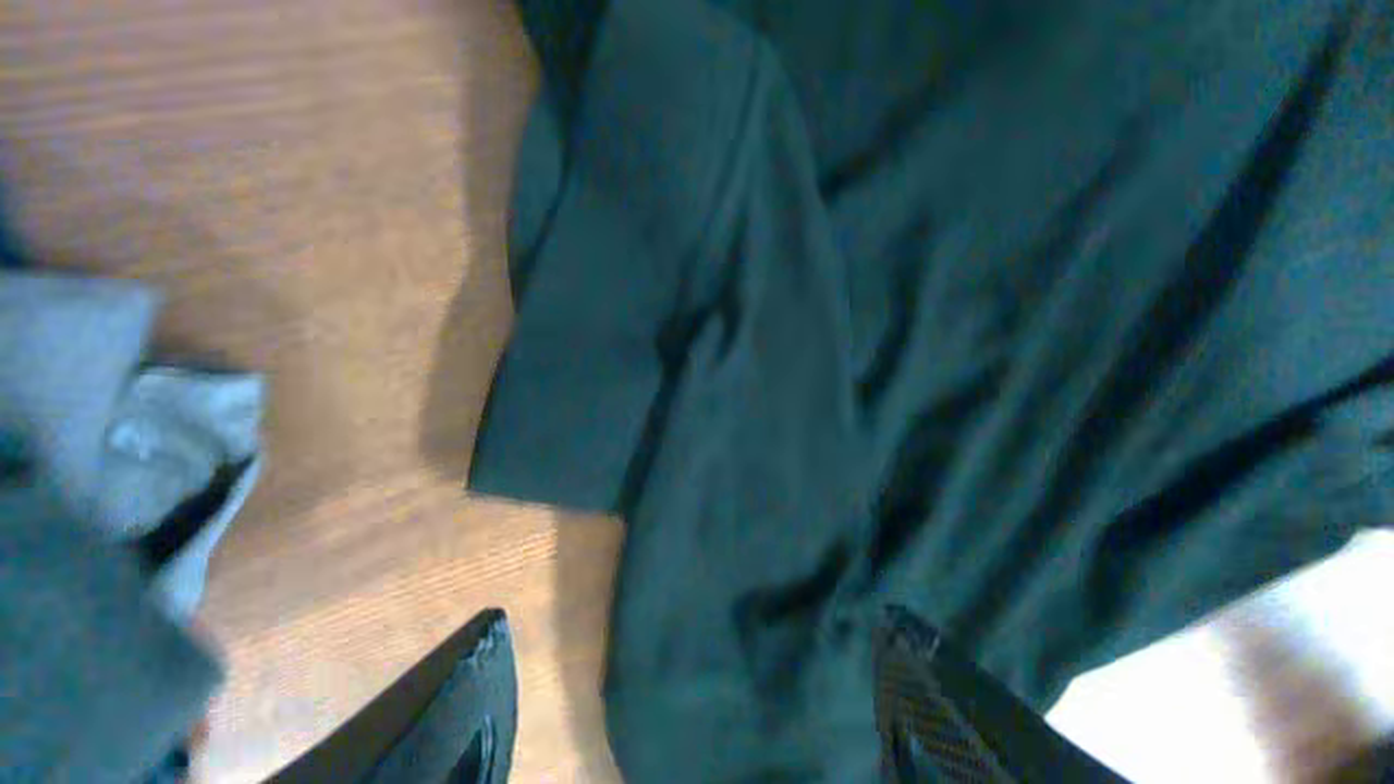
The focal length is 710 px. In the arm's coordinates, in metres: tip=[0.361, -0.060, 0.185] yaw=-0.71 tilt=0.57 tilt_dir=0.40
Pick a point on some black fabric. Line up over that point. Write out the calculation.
Black fabric: at (950, 349)
Where the gripper would land: (566, 502)
Error right in the image ~ 0.171 m
Error up in the image ~ 0.065 m
Image right, in the arm's axes = (cos(yaw), sin(yaw)) = (cos(-0.71), sin(-0.71)) = (0.758, -0.652)
Image up, in the arm's axes = (-sin(yaw), cos(yaw)) = (0.652, 0.758)
Move = error right * image right + error up * image up = 0.171 * (0.758, -0.652) + 0.065 * (0.652, 0.758) = (0.172, -0.062) m
New position = tip + move = (0.361, -0.060) + (0.172, -0.062) = (0.533, -0.122) m
Length of the move = sqrt(0.172**2 + (-0.062)**2) = 0.183 m
Lined up before the move (within 0.02 m)? 0.183 >= 0.02, so no
